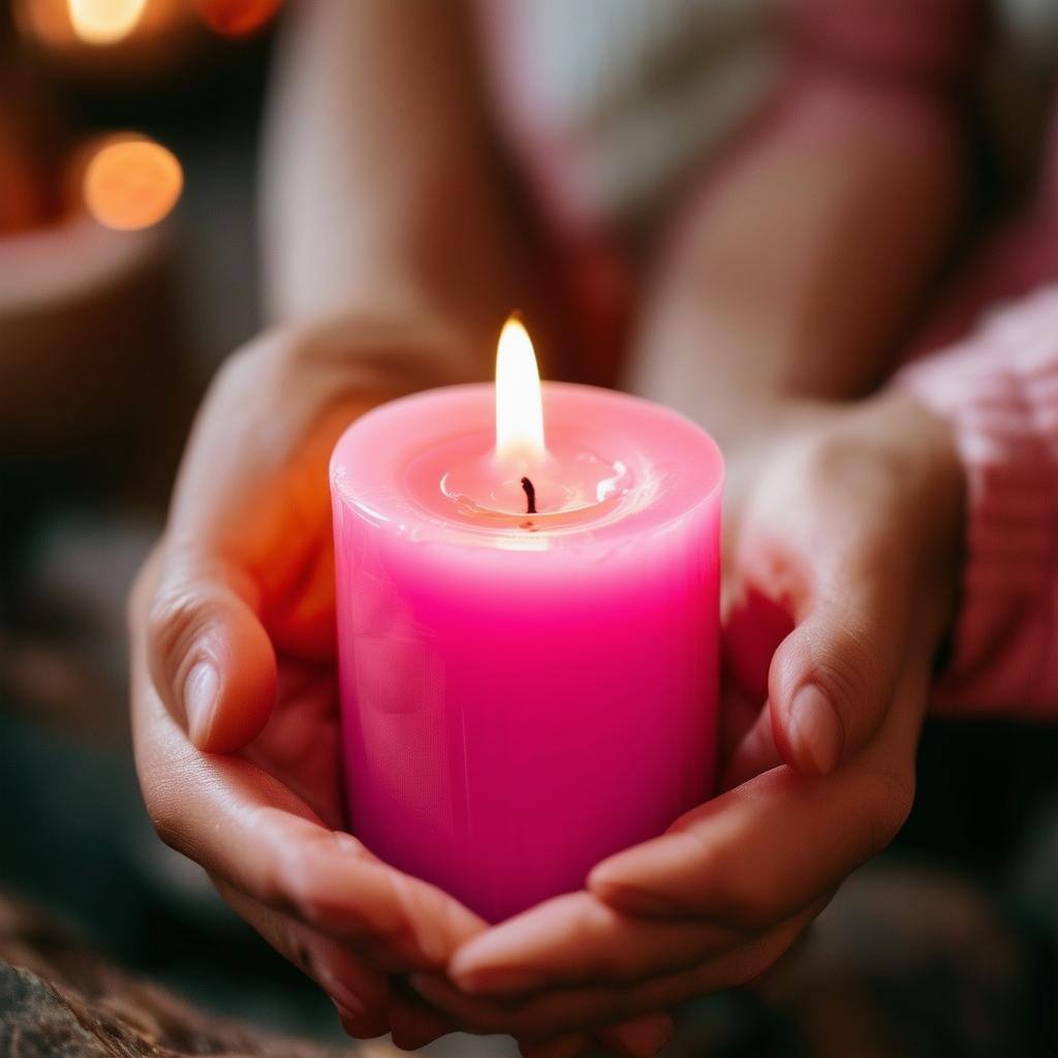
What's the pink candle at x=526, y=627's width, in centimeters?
The width across the pink candle at x=526, y=627 works out to 6.7cm.
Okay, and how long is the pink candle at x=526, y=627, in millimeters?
The longest side of the pink candle at x=526, y=627 is approximately 103mm.
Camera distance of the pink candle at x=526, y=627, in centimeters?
The estimated depth of the pink candle at x=526, y=627 from the camera is 30.7cm.
